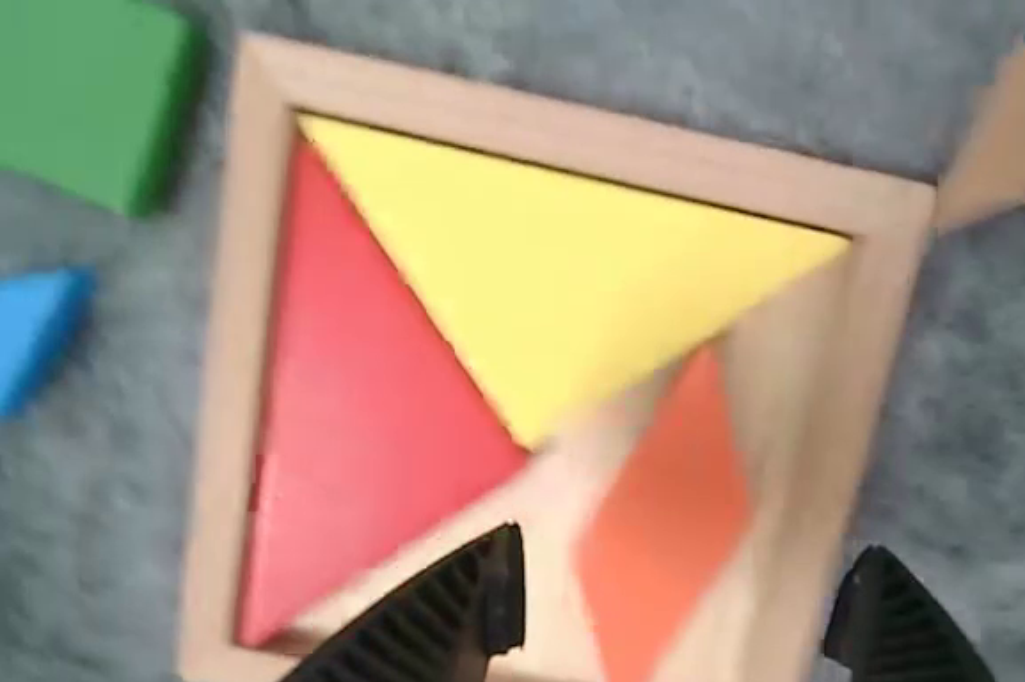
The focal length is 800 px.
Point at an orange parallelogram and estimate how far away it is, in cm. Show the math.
Pixel: (661, 523)
Opposite edges: (608, 496), (725, 564)
Apparent size = sqrt((725 - 608)^2 + (564 - 496)^2) = 135 px
Physical size ≈ 2.6 cm
Depth = focal length * physical size / apparent size = 800 * 2.6 / 135 = 15.4 cm
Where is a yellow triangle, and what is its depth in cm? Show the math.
Pixel: (553, 267)
Opposite edges: (514, 439), (574, 176)
Apparent size = sqrt((574 - 514)^2 + (439 - 176)^2) = 270 px
Physical size ≈ 4.9 cm
Depth = focal length * physical size / apparent size = 800 * 4.9 / 270 = 14.5 cm
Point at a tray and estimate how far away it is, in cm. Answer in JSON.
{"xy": [857, 446], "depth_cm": 15.1}
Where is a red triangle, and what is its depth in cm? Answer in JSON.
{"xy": [365, 409], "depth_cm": 15.3}
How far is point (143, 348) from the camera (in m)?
0.16
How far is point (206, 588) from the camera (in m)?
0.16
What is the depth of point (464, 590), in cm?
10.9
